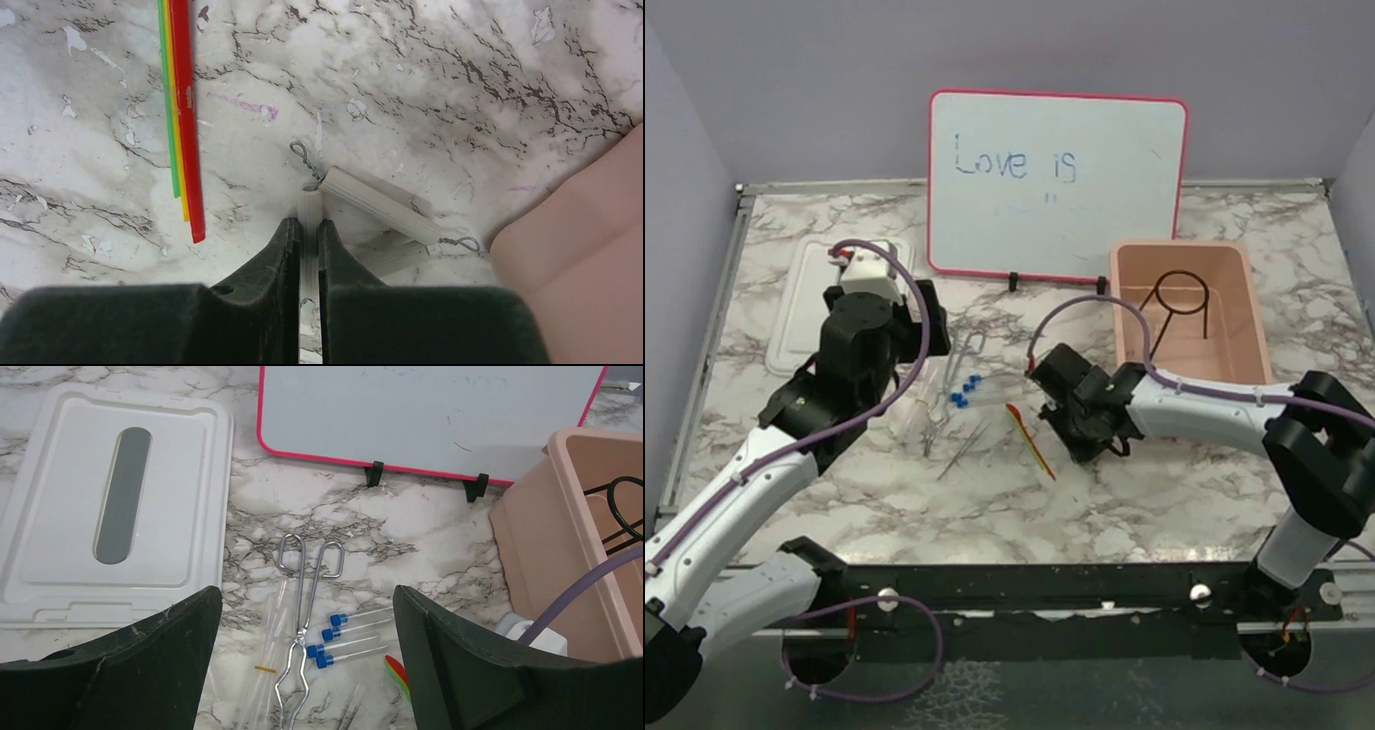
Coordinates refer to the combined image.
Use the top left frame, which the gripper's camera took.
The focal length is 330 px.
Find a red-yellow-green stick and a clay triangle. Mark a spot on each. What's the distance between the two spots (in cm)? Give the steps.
Red-yellow-green stick: at (182, 114), depth ≈ 12.1 cm
Clay triangle: at (379, 205), depth ≈ 14.0 cm
Offset in the image plane ≈ 8.4 cm
Depth offset = 14.0 − 12.1 = 1.9 cm
Distance = √(offset in the image plane² + depth offset²) = √(8.4² + 1.9²) = 8.6 cm
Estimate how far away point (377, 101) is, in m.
0.124
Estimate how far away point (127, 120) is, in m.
0.126
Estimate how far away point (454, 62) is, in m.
0.117
